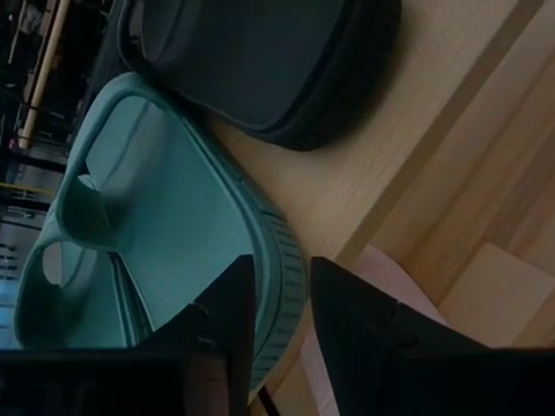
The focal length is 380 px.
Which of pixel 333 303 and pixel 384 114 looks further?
pixel 384 114

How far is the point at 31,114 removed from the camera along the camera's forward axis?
2.103 m

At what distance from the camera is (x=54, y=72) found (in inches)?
85.33

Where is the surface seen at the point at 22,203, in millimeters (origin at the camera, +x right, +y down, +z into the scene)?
(-1880, -30, 2603)

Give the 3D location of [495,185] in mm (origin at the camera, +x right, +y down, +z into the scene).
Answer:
(137, -14, 245)

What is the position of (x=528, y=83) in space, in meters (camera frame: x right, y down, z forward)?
(0.155, -0.077, 0.243)

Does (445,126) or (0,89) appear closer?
(445,126)

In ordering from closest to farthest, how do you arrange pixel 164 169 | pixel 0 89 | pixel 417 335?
pixel 417 335 < pixel 164 169 < pixel 0 89

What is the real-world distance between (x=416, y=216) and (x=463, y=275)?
0.168ft

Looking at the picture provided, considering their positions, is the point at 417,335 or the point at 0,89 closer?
the point at 417,335

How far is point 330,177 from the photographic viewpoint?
0.511 ft

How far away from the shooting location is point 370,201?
141mm

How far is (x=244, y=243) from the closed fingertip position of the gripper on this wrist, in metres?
0.043

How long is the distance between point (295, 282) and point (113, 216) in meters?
0.165

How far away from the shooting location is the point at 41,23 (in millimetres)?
2286

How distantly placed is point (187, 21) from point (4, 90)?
281.3cm

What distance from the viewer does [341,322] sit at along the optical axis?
0.080m

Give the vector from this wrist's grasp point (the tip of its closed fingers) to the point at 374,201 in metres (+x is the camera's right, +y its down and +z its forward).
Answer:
(0.033, -0.022, 0.030)

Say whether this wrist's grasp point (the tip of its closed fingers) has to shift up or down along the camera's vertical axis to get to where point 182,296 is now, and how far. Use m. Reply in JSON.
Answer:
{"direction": "down", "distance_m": 0.022}

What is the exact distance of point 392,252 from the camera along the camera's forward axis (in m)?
0.286

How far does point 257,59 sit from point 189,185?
71mm

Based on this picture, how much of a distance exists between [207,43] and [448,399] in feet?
0.624

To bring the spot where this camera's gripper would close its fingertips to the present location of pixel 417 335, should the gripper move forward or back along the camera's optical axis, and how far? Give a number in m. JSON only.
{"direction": "back", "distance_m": 0.047}

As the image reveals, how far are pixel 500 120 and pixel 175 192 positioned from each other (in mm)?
211

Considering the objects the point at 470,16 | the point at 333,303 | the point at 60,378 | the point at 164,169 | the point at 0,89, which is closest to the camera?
the point at 60,378

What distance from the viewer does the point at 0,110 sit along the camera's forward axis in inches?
93.78

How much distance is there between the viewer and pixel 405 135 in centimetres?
13.7
